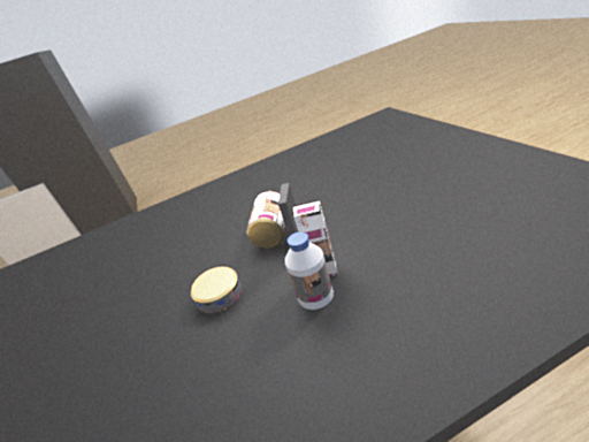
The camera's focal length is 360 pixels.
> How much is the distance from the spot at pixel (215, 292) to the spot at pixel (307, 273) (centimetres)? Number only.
17.8
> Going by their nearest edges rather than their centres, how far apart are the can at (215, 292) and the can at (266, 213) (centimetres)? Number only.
8.1
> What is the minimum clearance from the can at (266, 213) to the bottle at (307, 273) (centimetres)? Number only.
12.7
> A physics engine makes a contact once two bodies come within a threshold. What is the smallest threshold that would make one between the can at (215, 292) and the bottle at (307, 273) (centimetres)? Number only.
10.8
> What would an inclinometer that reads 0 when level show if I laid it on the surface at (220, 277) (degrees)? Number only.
0
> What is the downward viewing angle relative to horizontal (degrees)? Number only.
33
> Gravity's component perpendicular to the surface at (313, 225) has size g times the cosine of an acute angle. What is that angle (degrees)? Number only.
90
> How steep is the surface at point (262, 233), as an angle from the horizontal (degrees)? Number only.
90
